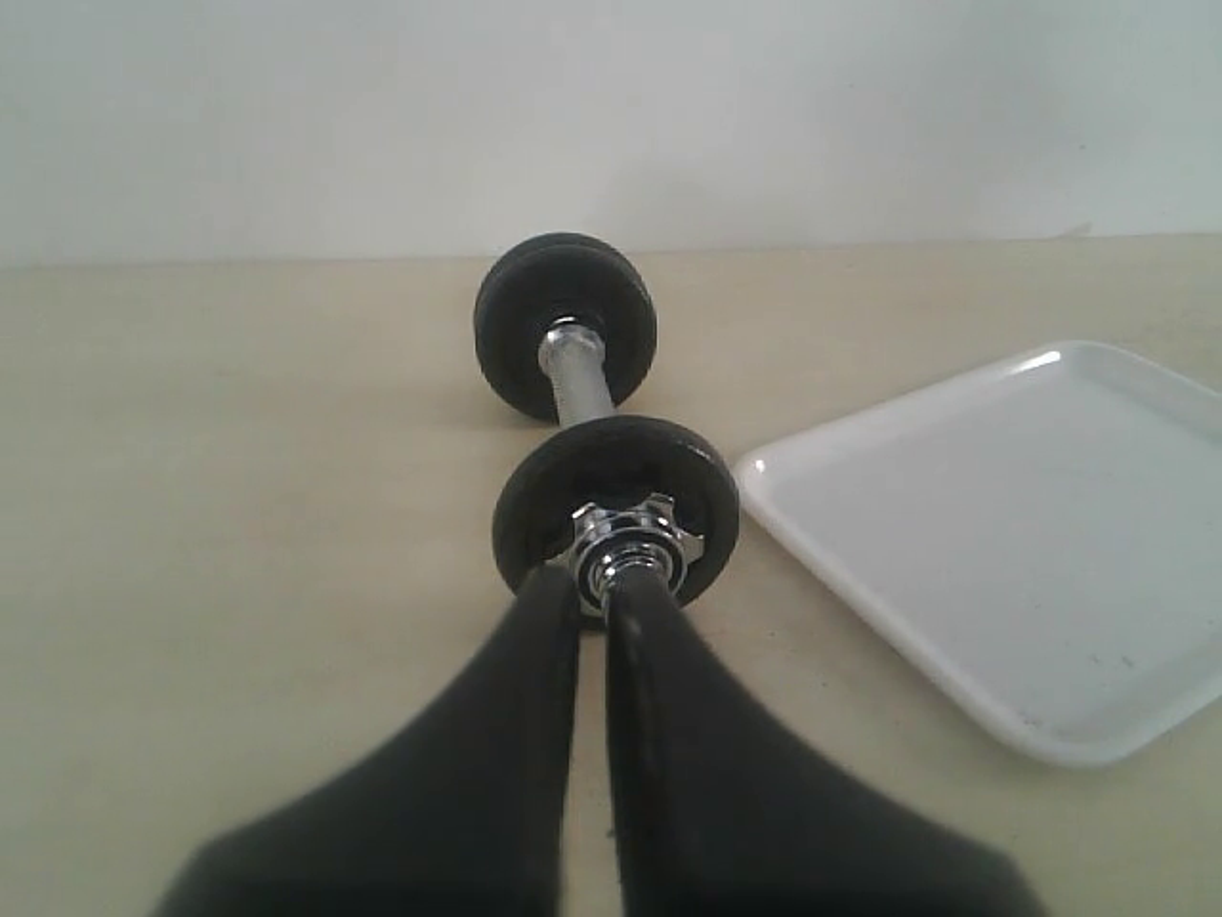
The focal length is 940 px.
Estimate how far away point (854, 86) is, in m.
0.628
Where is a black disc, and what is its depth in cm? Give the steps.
Pixel: (562, 276)
Edge pixels: (475, 348), (650, 300)
Size in the image = sqrt((650 - 475)**2 + (348 - 300)**2) = 181 px
Physical size ~ 9.1 cm
Distance = focal length * physical size / size in the image = 940 * 9.1 / 181 = 47.3 cm
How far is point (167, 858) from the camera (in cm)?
29.3
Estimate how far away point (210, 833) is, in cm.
29.9
